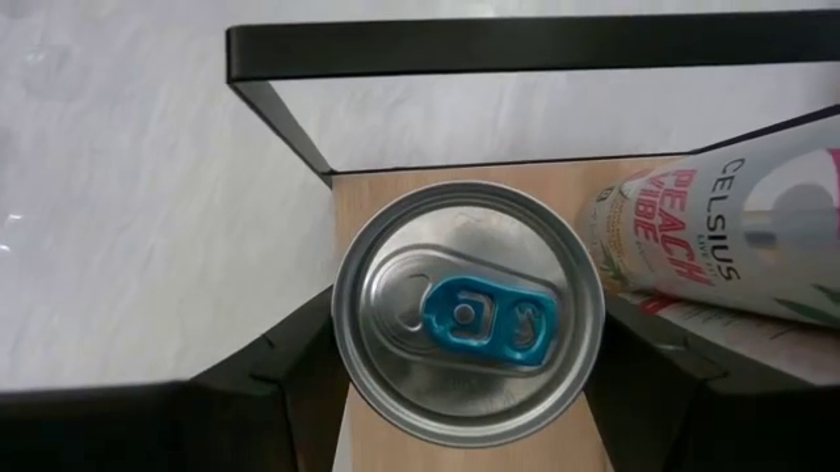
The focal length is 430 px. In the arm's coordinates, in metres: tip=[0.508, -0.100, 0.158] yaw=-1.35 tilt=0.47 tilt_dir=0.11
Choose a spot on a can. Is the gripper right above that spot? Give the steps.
Can: pixel (467, 295)
Going straight down, the gripper lands at: (458, 309)
Gap right in the picture: about -0.001 m
Gap up in the picture: about 0.004 m
Picture right, in the arm's axes = (cos(yaw), sin(yaw)) = (cos(-1.35), sin(-1.35)) = (0.219, -0.976)
Picture up, in the arm's axes = (-sin(yaw), cos(yaw)) = (0.976, 0.219)
Move = gap right * picture right + gap up * picture up = -0.001 * (0.219, -0.976) + 0.004 * (0.976, 0.219) = (0.004, 0.002) m
Target = tip + move = (0.508, -0.100) + (0.004, 0.002) = (0.512, -0.098) m
Length of the move = sqrt(0.004^2 + 0.002^2) = 0.004 m
Lined up (within 0.02 m)? 0.004 < 0.02, so yes
